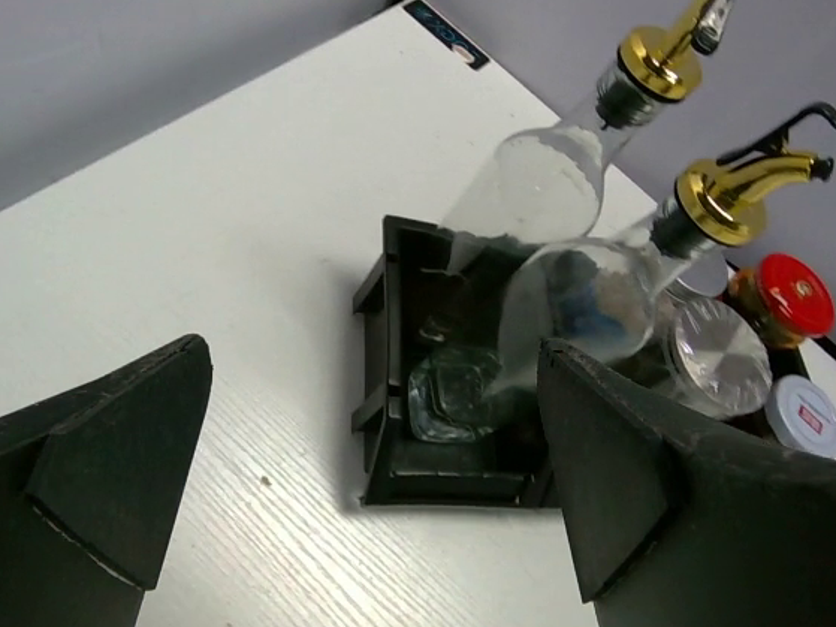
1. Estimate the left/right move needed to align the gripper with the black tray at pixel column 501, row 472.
Right: 7.4 centimetres.
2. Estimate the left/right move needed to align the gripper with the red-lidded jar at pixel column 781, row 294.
Right: 27.5 centimetres.
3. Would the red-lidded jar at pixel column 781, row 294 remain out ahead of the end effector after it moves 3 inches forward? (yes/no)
Yes.
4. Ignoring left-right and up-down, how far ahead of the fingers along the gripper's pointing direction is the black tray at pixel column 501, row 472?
6.2 centimetres.
